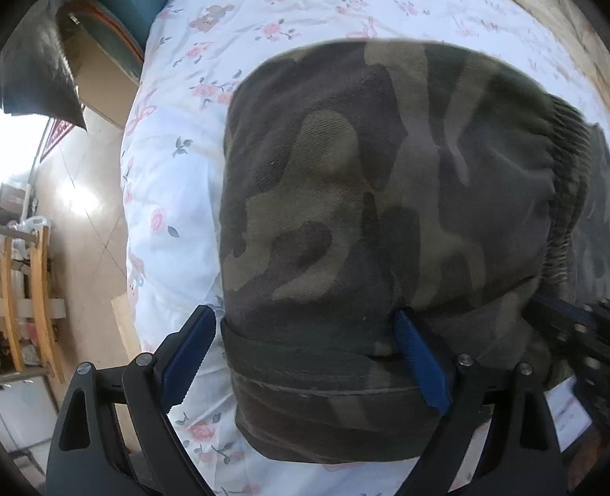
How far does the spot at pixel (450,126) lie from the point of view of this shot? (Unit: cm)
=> 9.3 cm
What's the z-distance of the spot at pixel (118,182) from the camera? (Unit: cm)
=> 74.2 cm
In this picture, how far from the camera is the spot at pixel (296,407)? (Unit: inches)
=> 4.0 in
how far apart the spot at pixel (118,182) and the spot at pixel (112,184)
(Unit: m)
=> 0.047 m
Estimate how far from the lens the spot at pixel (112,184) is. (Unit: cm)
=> 75.0 cm
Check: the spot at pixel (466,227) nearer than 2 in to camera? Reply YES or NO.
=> NO
